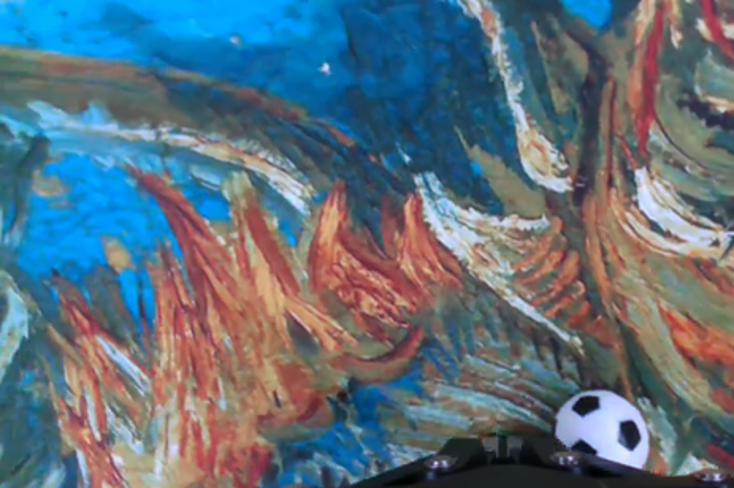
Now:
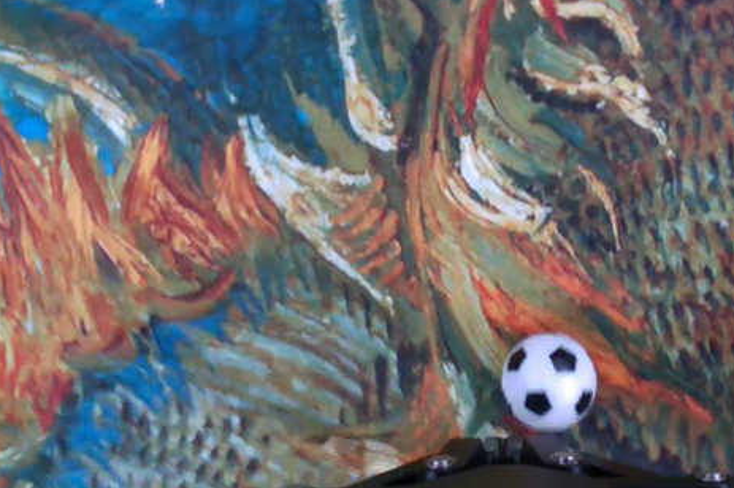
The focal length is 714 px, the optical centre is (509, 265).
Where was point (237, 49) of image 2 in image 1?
[406, 109]
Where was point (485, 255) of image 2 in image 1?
[671, 286]
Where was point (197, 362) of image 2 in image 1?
[398, 421]
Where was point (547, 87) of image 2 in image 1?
[720, 110]
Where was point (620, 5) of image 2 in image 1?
out of view
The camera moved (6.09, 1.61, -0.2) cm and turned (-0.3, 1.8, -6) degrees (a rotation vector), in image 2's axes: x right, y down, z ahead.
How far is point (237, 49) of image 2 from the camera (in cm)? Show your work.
Same point in image 1: (406, 109)
Lens distortion: small
With the camera's turn undone = (406, 109) rotated by (0.3, -1.8, 6) degrees = (400, 93)
Shift in x = 400 − 237 = 163 px
Pixels from centre = 400 − 509 = -109 px
Depth = (focal length × move right − pixels from centre × move ahead) / shift = (714 × 6.09 − (-109) × (-0.2)) / 163 = (4348.26 − 21.8) / 163 = 4326.46 / 163 = 26.5 cm
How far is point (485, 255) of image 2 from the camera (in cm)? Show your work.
Same point in image 1: (671, 286)
Lens distortion: small
With the camera's turn undone = (671, 286) rotated by (0.3, -1.8, 6) degrees = (645, 298)
Shift in x = 645 − 485 = 160 px
Pixels from centre = 645 − 509 = 136 px
Depth = (focal length × move right − pixels from centre × move ahead) / shift = (714 × 6.09 − 136 × (-0.2)) / 160 = (4348.26 − (-27.2)) / 160 = 4375.46 / 160 = 27.3 cm
